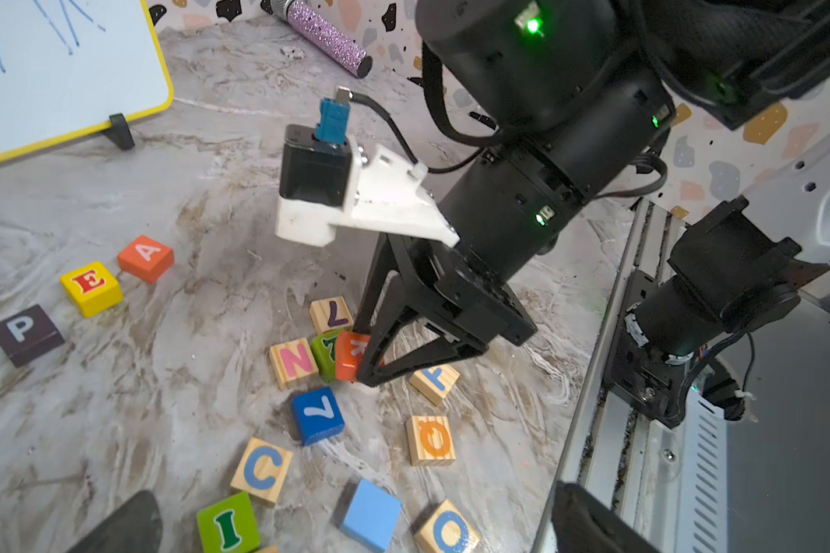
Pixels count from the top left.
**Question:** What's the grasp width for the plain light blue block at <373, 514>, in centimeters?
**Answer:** 3.1 cm.

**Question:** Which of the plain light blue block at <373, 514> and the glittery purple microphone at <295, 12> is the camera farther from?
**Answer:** The glittery purple microphone.

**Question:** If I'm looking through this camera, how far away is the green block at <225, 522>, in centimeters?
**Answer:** 22.0 cm.

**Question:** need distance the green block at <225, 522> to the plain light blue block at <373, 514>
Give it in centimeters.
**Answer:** 8.8 cm.

